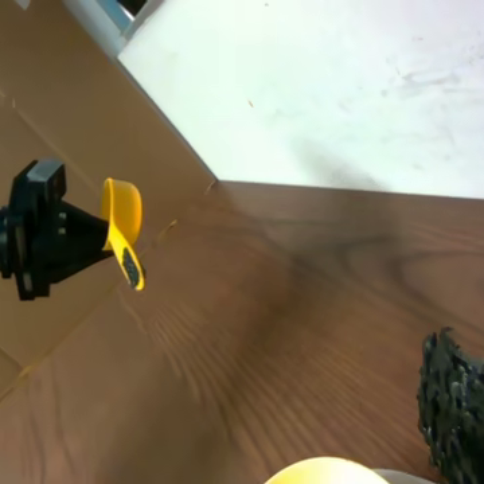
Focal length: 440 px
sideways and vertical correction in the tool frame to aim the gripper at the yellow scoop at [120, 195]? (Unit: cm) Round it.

6cm to the left, then 5cm down.

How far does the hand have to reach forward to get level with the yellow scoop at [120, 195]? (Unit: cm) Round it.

28cm.

